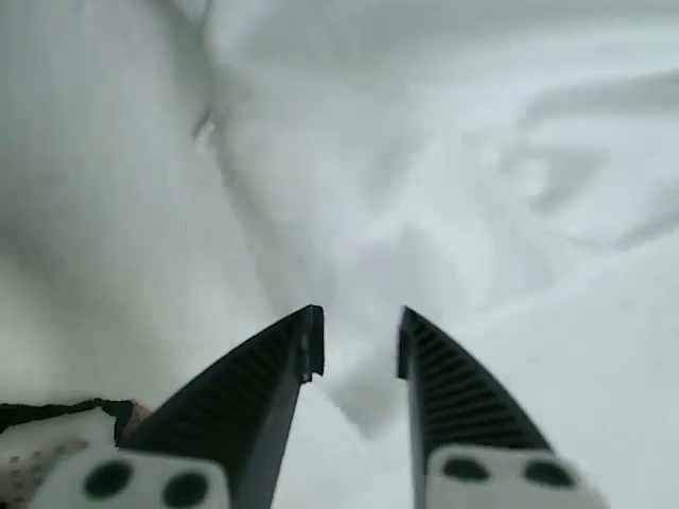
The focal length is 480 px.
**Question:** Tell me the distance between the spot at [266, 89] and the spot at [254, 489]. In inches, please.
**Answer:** 4.5 inches.

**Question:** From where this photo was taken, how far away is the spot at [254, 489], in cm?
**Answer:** 8.4 centimeters.

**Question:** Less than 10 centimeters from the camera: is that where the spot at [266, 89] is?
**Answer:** Nope.

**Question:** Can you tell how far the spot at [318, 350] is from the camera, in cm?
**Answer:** 12.9 centimeters.

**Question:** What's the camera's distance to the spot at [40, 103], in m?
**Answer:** 0.154 meters.

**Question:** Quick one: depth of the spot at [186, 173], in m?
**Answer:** 0.163 meters.

